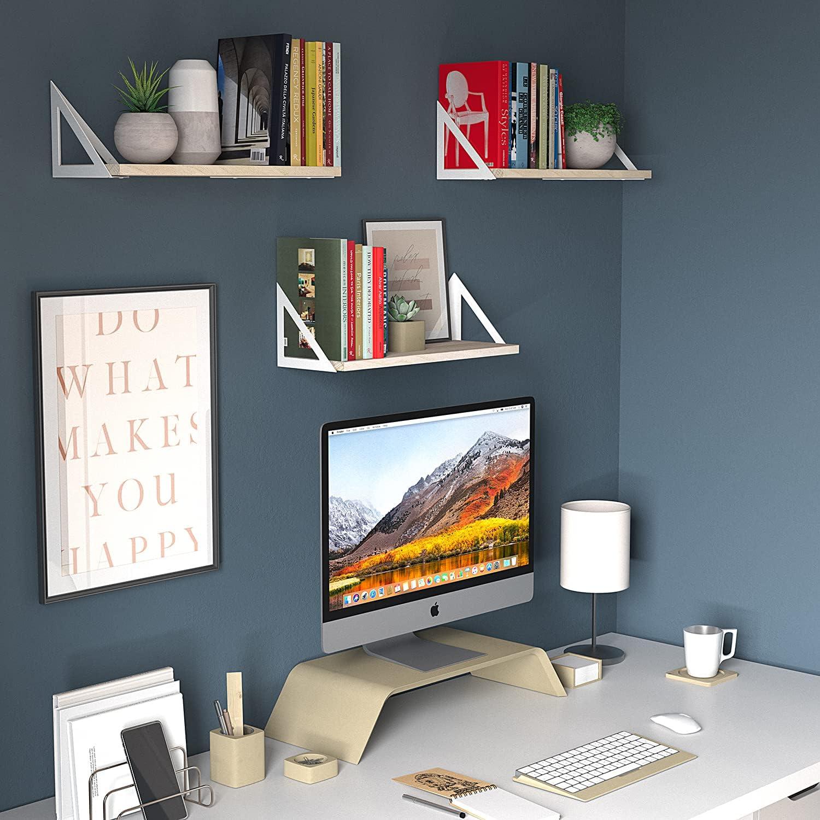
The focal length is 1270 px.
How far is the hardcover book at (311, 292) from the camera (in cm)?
243.4
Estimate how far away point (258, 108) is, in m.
2.264
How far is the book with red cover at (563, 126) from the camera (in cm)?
290.6
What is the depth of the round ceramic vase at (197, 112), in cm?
217.8
